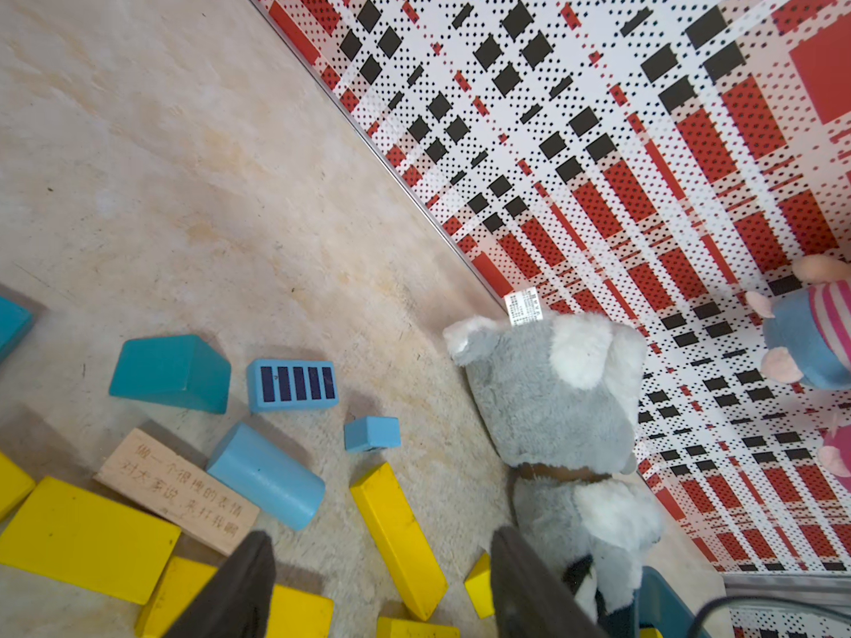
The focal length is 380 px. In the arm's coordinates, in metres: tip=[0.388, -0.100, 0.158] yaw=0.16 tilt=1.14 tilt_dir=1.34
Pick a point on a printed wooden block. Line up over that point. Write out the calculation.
Printed wooden block: pixel (176, 491)
Where the gripper would land: (194, 561)
Offset right in the image ≈ -0.019 m
Offset up in the image ≈ 0.027 m
Image right, in the arm's axes = (cos(yaw), sin(yaw)) = (cos(0.16), sin(0.16)) = (0.987, 0.159)
Image up, in the arm's axes = (-sin(yaw), cos(yaw)) = (-0.159, 0.987)
Move = offset right × image right + offset up × image up = -0.019 × (0.987, 0.159) + 0.027 × (-0.159, 0.987) = (-0.023, 0.024) m
Target = tip + move = (0.388, -0.100) + (-0.023, 0.024) = (0.365, -0.076) m
Distance to move = √((-0.023)² + 0.024²) = 0.033 m
Lined up to begin with (within 0.02 m)? 0.033 ≥ 0.02, so no
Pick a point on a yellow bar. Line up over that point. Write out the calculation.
Yellow bar: pixel (389, 514)
Where the gripper would land: (194, 561)
Offset right in the image ≈ 0.115 m
Offset up in the image ≈ 0.026 m
Image right, in the arm's axes = (cos(yaw), sin(yaw)) = (cos(0.16), sin(0.16)) = (0.987, 0.159)
Image up, in the arm's axes = (-sin(yaw), cos(yaw)) = (-0.159, 0.987)
Move = offset right × image right + offset up × image up = 0.115 × (0.987, 0.159) + 0.026 × (-0.159, 0.987) = (0.109, 0.044) m
Target = tip + move = (0.388, -0.100) + (0.109, 0.044) = (0.497, -0.056) m
Distance to move = √(0.109² + 0.044²) = 0.118 m
Lined up to begin with (within 0.02 m)? 0.118 ≥ 0.02, so no
